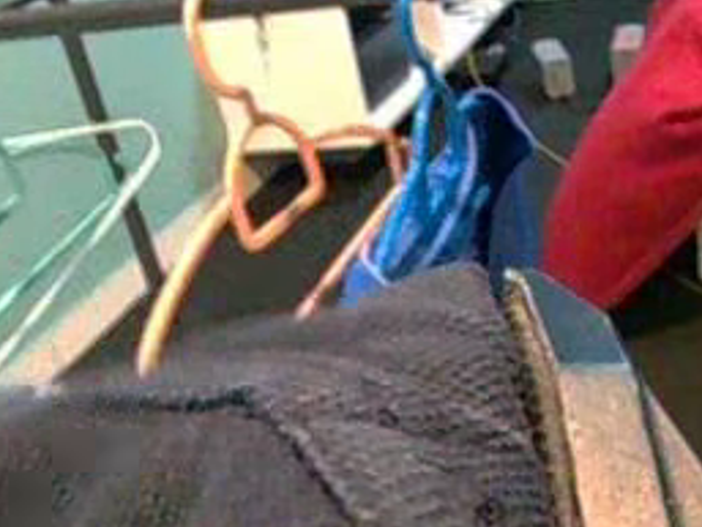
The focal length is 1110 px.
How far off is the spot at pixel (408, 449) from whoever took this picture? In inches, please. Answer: Approximately 2.9 inches
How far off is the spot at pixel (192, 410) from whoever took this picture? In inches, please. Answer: Approximately 3.2 inches
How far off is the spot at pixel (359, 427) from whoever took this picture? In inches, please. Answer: Approximately 2.9 inches
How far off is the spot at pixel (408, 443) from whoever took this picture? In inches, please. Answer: Approximately 2.9 inches
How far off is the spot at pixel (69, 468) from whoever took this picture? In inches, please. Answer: Approximately 3.3 inches
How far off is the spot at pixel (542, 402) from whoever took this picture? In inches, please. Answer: Approximately 3.3 inches
